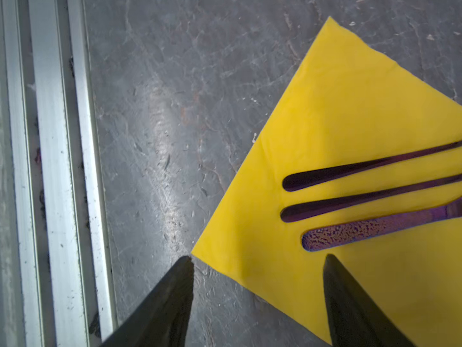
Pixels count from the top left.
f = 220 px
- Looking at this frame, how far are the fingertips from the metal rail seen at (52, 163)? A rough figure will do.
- ~17 centimeters
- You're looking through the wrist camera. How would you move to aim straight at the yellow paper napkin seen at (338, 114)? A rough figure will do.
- right 7 centimeters, then up 3 centimeters
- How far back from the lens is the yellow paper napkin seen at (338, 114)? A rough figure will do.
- ~17 centimeters
